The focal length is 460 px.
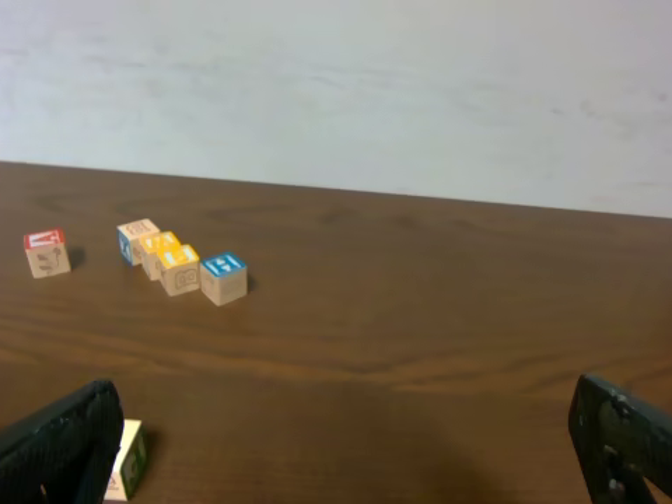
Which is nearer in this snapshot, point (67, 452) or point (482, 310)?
point (67, 452)

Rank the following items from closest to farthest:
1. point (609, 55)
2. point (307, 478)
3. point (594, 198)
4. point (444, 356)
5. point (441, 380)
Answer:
point (307, 478) → point (441, 380) → point (444, 356) → point (609, 55) → point (594, 198)

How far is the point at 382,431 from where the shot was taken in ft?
0.954

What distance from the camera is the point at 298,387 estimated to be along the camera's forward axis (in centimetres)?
31.7

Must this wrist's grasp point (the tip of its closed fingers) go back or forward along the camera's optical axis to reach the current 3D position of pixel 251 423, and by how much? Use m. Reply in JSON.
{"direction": "forward", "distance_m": 0.192}

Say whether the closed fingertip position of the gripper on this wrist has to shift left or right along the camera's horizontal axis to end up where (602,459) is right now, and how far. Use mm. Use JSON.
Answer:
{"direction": "right", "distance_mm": 50}

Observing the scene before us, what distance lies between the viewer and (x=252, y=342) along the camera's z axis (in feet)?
1.153

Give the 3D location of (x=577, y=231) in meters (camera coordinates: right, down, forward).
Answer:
(0.309, -0.026, 0.577)

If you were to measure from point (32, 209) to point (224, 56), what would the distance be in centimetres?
27.7

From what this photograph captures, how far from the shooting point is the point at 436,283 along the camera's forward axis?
0.445m

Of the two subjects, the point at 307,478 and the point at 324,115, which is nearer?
the point at 307,478

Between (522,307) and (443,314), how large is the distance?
8.2cm

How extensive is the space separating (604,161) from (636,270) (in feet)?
0.556

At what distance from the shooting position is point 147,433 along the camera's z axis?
0.274 m

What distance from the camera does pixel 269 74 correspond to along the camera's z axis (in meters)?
0.546

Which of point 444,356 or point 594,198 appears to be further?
point 594,198

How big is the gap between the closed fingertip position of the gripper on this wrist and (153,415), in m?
0.233

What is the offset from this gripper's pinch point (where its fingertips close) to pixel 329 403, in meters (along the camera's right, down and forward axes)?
(-0.004, 0.068, 0.212)

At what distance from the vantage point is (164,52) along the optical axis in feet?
1.754

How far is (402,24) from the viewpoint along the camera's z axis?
20.38 inches

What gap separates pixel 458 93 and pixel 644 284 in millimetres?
301

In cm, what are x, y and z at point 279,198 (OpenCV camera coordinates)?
(-7.2, -6.8, 57.7)

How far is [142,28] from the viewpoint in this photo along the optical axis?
522mm

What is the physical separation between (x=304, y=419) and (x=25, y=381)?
0.187 metres

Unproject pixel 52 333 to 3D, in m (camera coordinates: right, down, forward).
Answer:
(-0.213, 0.062, 0.339)

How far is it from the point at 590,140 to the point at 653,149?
8.7 centimetres

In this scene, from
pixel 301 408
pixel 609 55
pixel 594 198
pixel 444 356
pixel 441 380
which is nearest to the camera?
pixel 301 408
